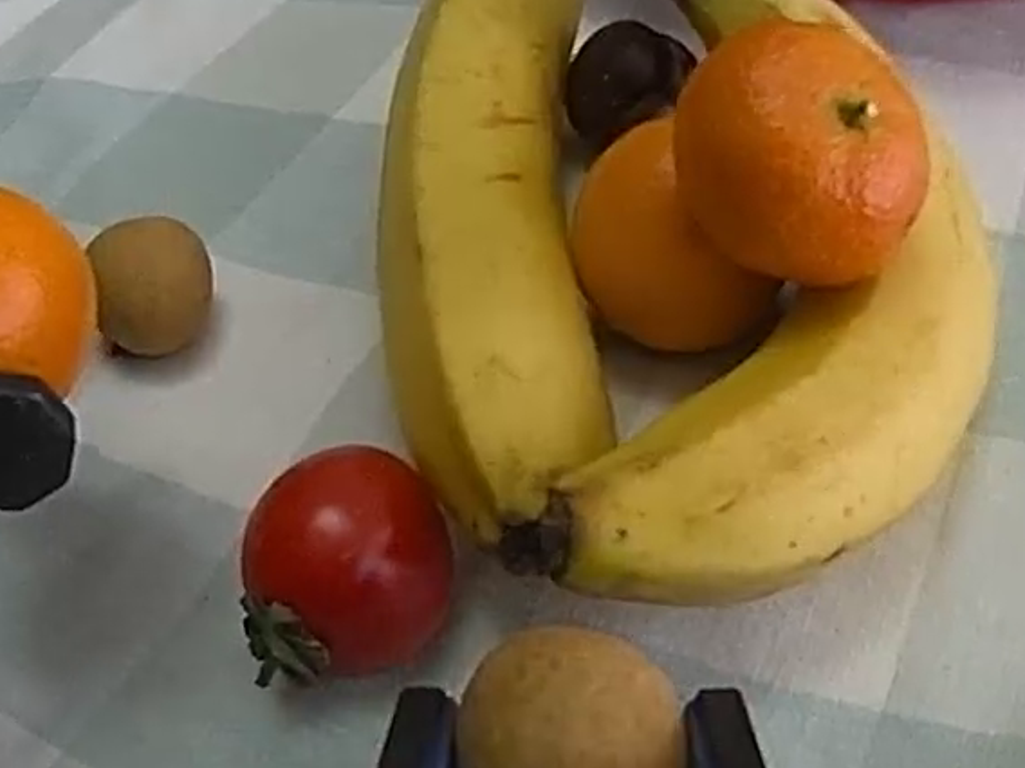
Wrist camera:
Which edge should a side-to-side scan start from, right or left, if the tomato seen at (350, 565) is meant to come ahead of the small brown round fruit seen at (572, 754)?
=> Left.
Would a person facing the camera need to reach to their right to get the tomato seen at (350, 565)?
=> Yes.
